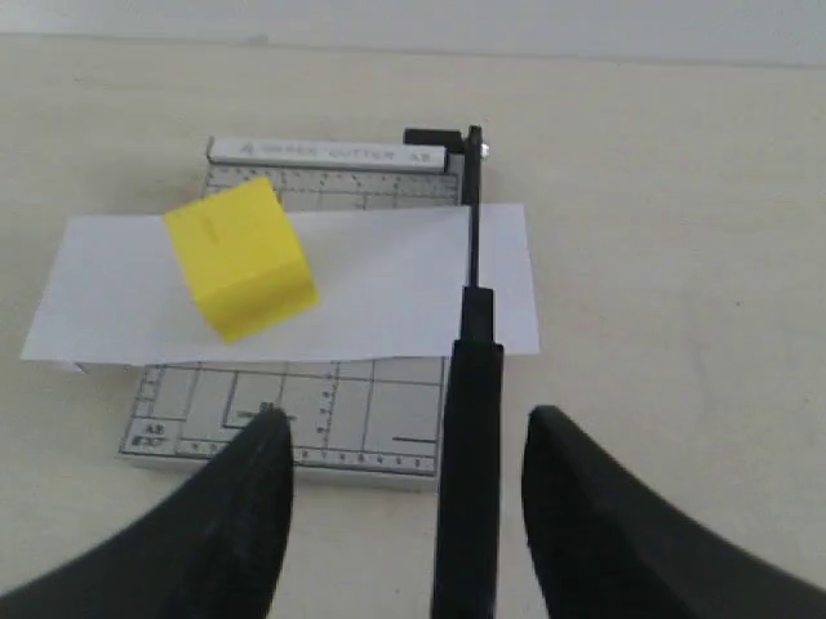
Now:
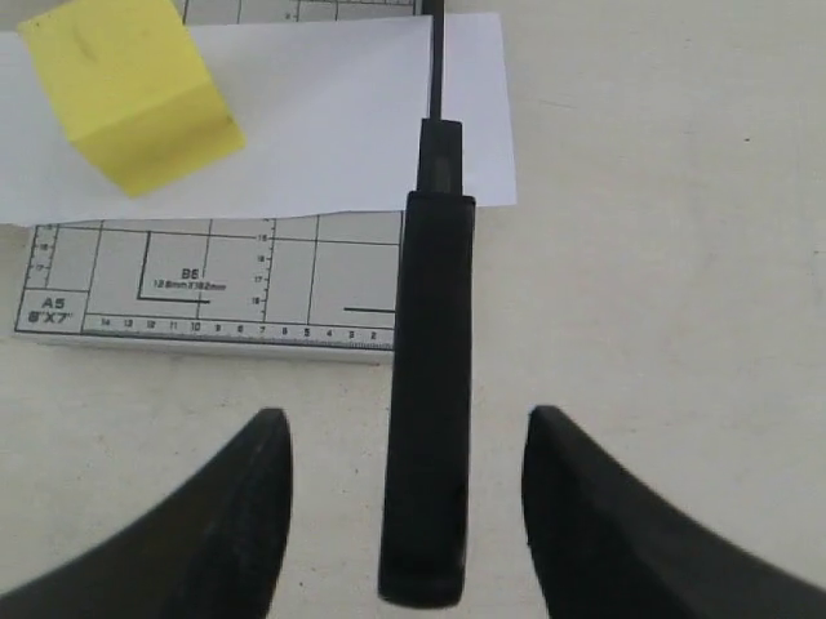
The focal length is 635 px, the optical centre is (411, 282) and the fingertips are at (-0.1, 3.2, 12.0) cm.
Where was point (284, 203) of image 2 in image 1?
[347, 349]
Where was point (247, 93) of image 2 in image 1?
[323, 264]
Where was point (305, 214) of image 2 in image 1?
[363, 358]
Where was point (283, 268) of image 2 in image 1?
[343, 403]
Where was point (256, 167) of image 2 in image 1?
[326, 320]
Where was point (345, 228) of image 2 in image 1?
[396, 371]
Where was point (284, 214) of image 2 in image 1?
[347, 358]
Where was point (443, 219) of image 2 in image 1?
[480, 361]
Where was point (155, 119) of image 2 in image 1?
[258, 283]
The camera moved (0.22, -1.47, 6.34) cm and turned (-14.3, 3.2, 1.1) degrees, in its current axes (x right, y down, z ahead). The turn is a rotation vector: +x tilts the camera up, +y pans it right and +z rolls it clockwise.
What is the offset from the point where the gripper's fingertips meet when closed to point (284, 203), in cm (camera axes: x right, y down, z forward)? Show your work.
Same point in image 1: (347, 349)
Lens distortion: small
Without the rotation = (347, 349) rotated by (14.3, -3.2, -1.1) degrees = (310, 191)
Shift in x = 310 - 284 = 26 px
Pixels from centre = 310 - 411 = -101 px
Depth = (focal length * move right - pixels from centre * move ahead) / shift = (635 * 0.22 - (-101) * 6.34) / 26 = (139.7 - (-640.34)) / 26 = 780.04 / 26 = 30.0 cm
Right of the camera = (x - centre x) * depth / focal length = (284 - 411) * 30.0 / 635 = -6.0 cm
Down from the camera = (y - centre y) * depth / focal length = (203 - 282) * 30.0 / 635 = -3.7 cm
From the fingertips = (right, down, depth) - fingertips = (-6.0, -3.7, 30.0) - (-0.1, 3.2, 12.0) = (-5.9, -6.9, 18.0) cm
Would closing now pinch that exact spot? no
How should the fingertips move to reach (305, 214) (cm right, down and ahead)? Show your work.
Same point in image 1: (363, 358)
Lens distortion: small
Without the rotation = (363, 358) rotated by (14.3, -3.2, -1.1) degrees = (327, 200)
Shift in x = 327 - 305 = 22 px
Pixels from centre = 327 - 411 = -84 px
Depth = (focal length * move right - pixels from centre * move ahead) / shift = (635 * 0.22 - (-84) * 6.34) / 22 = (139.7 - (-532.56)) / 22 = 672.26 / 22 = 30.6 cm
Right of the camera = (x - centre x) * depth / focal length = (305 - 411) * 30.6 / 635 = -5.1 cm
Down from the camera = (y - centre y) * depth / focal length = (214 - 282) * 30.6 / 635 = -3.3 cm
From the fingertips = (right, down, depth) - fingertips = (-5.1, -3.3, 30.6) - (-0.1, 3.2, 12.0) = (-5.0, -6.5, 18.6) cm
Would closing now pinch that exact spot? no
